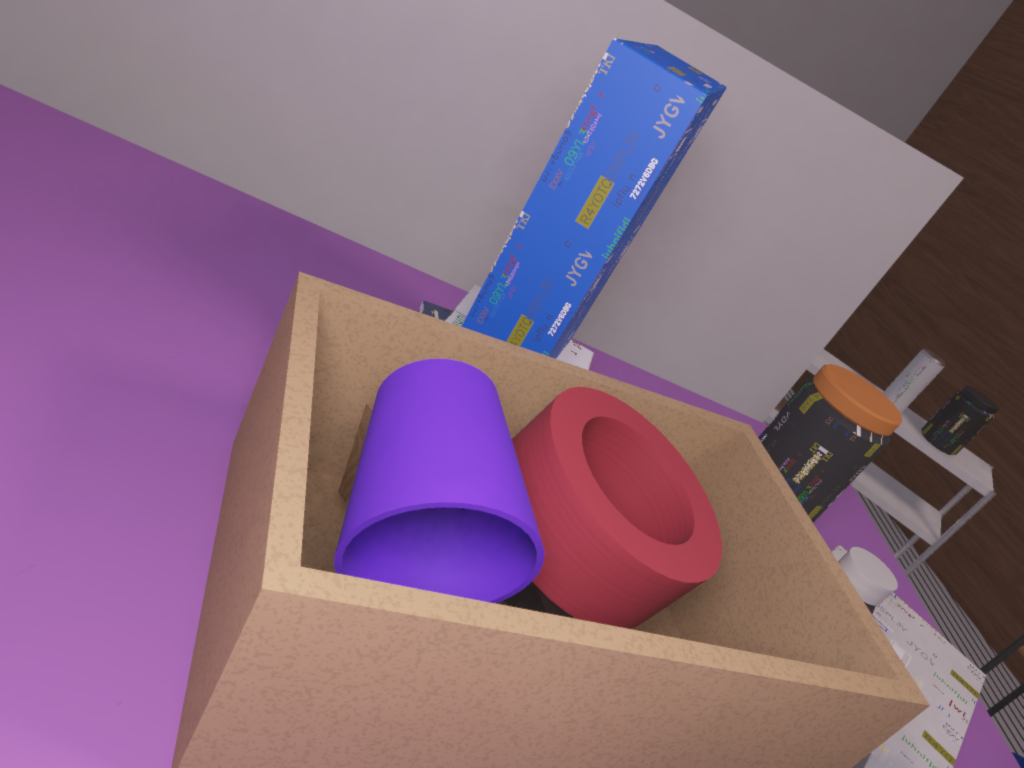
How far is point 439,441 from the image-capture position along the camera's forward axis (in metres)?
0.295

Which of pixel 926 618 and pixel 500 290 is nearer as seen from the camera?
pixel 500 290

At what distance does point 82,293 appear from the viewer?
0.487 meters

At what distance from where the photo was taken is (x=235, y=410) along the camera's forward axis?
0.468 m

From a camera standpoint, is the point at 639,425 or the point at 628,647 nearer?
the point at 628,647

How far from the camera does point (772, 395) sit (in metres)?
1.021

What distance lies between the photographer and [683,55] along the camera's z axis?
31.26 inches

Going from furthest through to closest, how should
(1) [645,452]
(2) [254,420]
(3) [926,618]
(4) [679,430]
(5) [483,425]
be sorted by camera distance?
1. (3) [926,618]
2. (4) [679,430]
3. (1) [645,452]
4. (2) [254,420]
5. (5) [483,425]

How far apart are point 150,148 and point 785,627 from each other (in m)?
0.786

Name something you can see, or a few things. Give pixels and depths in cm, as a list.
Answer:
- box [593, 195]: 44.6 cm

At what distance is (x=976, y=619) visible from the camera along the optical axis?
105.61 inches

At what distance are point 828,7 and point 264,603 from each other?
3.549m

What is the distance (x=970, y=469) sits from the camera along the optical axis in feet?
4.996

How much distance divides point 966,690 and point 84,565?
59.6 cm

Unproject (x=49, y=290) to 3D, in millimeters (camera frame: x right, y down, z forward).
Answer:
(-285, -58, 475)

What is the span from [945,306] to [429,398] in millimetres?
3346

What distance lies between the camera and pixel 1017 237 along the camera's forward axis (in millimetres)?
2929

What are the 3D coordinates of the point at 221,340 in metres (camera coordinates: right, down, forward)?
(-0.194, -0.029, 0.516)
